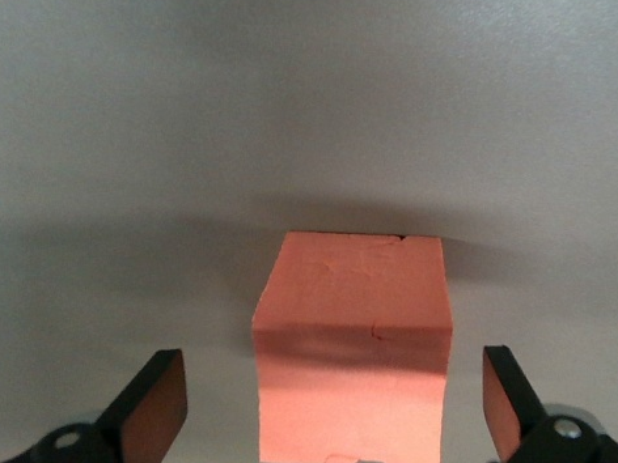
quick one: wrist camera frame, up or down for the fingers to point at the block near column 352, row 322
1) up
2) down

1)

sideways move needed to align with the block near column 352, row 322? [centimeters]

right: 0.6 cm

